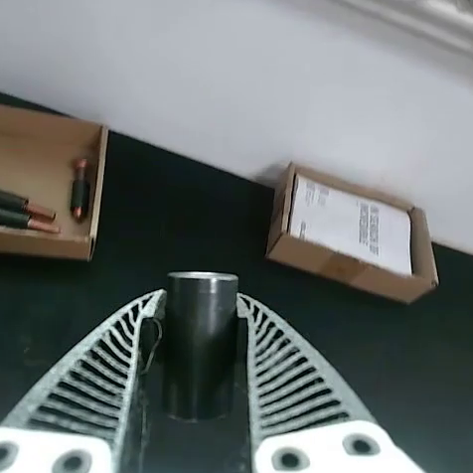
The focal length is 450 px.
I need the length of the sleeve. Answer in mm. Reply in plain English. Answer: Roughly 39 mm at its longest.
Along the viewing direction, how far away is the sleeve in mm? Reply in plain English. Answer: Somewhere near 119 mm.
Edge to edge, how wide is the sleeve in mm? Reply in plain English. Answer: Maybe 20 mm.
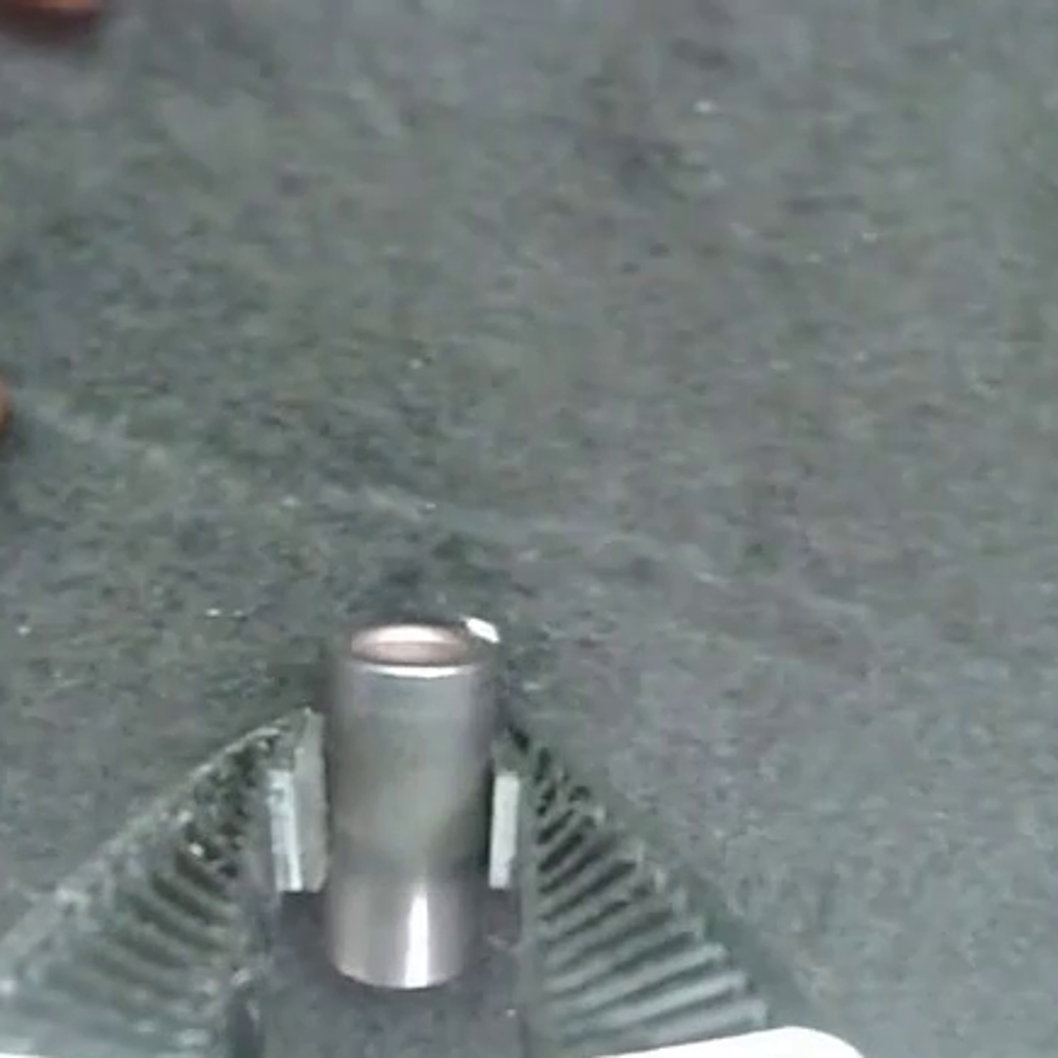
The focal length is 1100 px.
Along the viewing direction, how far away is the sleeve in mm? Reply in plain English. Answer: Somewhere near 110 mm.
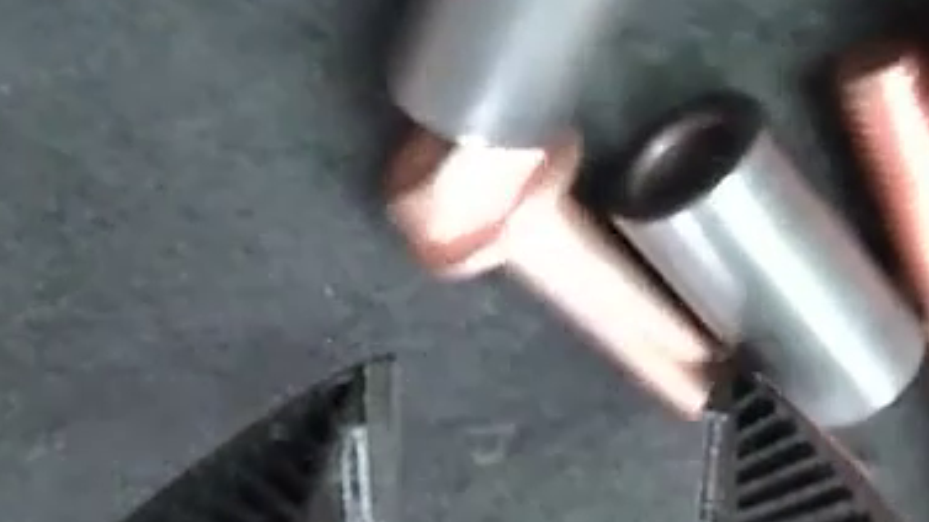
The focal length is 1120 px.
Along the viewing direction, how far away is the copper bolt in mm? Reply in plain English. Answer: Somewhere near 118 mm.
